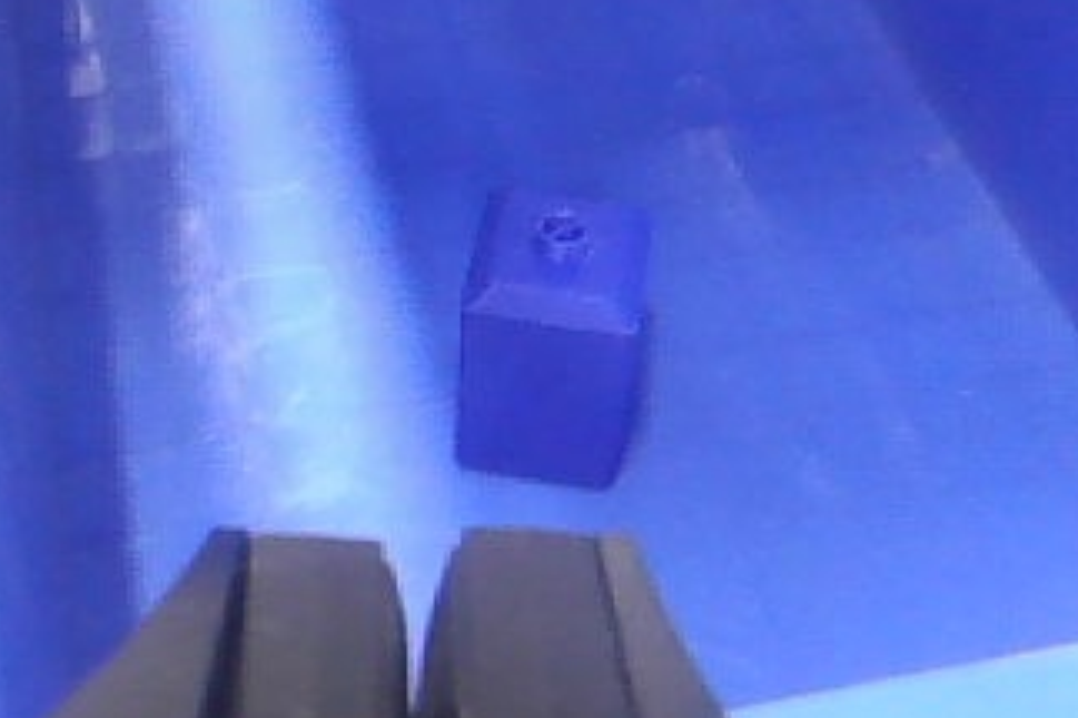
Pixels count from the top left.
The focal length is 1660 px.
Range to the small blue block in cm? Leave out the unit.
40.5

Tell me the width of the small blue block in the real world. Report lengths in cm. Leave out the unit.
4.6

